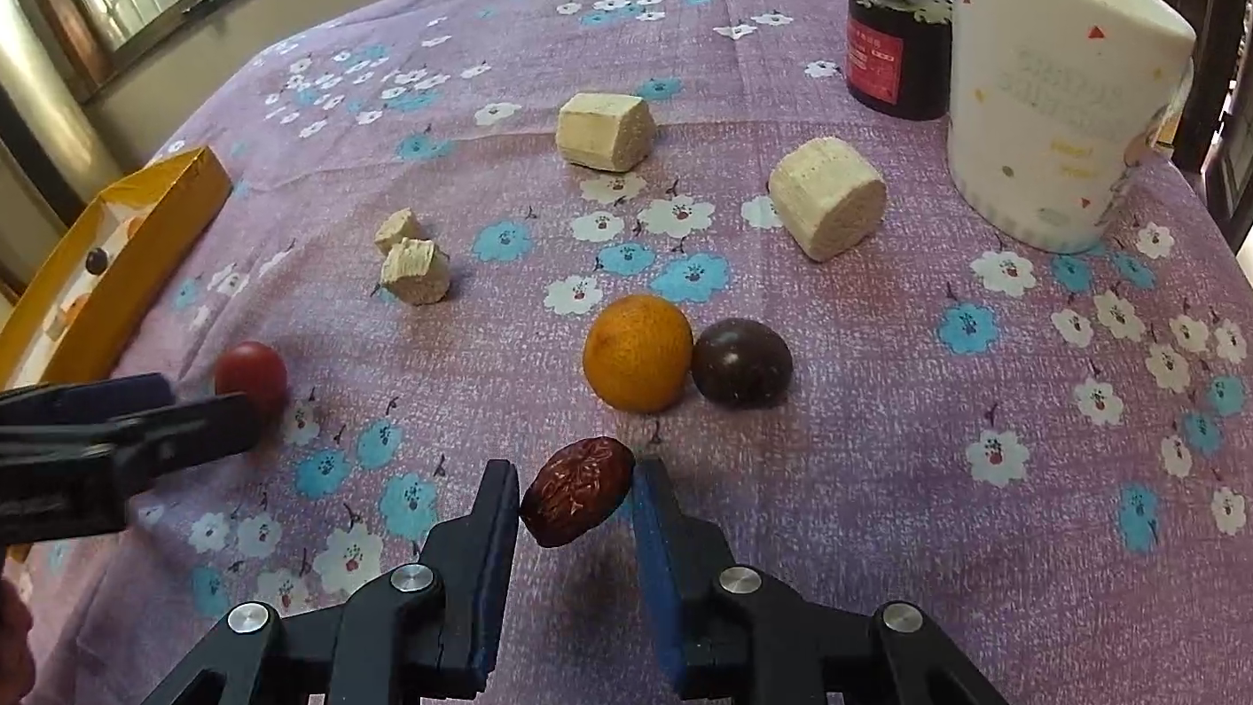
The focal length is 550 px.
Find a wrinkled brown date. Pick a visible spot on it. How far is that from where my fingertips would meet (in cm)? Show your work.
Where the fingertips would meet: pixel (573, 484), depth: about 12.9 cm
Wrinkled brown date: pixel (579, 490), depth: about 11.9 cm
Forward = object depth - fingertip depth = 11.9 - 12.9 = -1.0 cm
Right of the fingertips: about 0.1 cm
Down from the fingertips: about -0.2 cm
Total distance = sqrt(forward^2 + right^2 + down^2) = sqrt((-1.0)^2 + 0.1^2 + (-0.2)^2) = 1.0 cm
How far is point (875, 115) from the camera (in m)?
0.215
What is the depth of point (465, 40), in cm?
38.9
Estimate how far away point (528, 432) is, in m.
0.160
